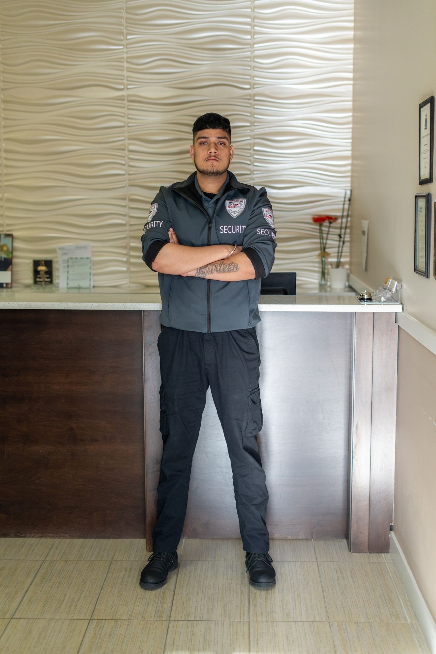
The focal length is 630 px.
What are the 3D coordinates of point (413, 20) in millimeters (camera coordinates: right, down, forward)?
(729, -1146, 2338)

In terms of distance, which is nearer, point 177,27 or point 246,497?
point 246,497

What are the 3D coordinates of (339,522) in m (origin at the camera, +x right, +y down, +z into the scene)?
(0.54, 0.86, 2.77)

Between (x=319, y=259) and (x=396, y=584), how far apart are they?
2236 millimetres

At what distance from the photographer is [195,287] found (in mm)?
2420

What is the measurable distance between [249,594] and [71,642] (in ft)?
2.22

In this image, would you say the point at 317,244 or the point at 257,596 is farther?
the point at 317,244

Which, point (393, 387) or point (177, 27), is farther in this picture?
point (177, 27)

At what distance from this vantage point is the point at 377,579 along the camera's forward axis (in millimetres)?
2486

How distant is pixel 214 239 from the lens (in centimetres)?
246

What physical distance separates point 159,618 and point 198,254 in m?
1.33

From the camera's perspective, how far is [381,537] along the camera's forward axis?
2682 mm

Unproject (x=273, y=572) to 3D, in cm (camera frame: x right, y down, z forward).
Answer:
(22, 97, 246)

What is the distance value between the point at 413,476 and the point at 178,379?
965 mm

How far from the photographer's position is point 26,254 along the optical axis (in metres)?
4.20

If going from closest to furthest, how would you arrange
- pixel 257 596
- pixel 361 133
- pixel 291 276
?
pixel 257 596, pixel 291 276, pixel 361 133

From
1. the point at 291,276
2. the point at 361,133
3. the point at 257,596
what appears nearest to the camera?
the point at 257,596

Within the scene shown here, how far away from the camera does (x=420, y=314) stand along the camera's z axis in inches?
90.4

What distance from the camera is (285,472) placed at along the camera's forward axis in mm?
2752

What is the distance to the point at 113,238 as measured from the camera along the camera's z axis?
4.13 metres

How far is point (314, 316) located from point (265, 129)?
180 cm

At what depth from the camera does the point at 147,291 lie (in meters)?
4.13

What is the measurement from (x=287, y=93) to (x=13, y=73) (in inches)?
68.5
